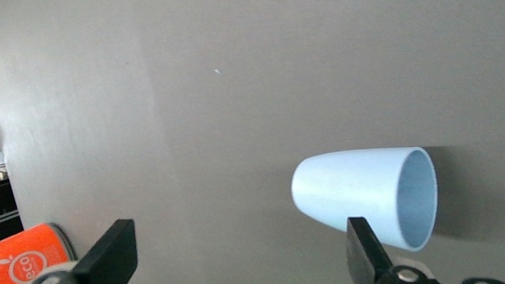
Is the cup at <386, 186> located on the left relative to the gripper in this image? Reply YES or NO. NO
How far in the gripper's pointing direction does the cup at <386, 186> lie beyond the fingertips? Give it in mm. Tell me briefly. About 92 mm, forward only.
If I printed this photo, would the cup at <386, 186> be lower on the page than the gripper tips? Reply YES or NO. NO.
